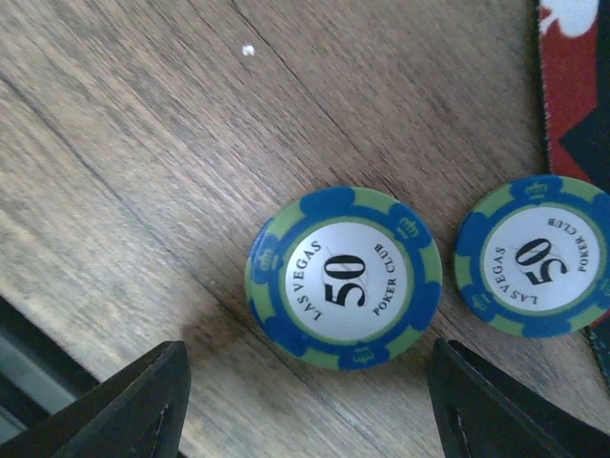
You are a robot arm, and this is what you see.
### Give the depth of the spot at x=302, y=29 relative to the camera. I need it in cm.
8.5

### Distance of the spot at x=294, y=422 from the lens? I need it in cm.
10.2

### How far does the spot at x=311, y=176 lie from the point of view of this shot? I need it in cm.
9.1

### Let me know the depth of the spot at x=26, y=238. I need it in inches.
3.8

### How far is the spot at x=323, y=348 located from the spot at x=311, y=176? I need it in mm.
40

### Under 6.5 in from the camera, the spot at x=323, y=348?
yes

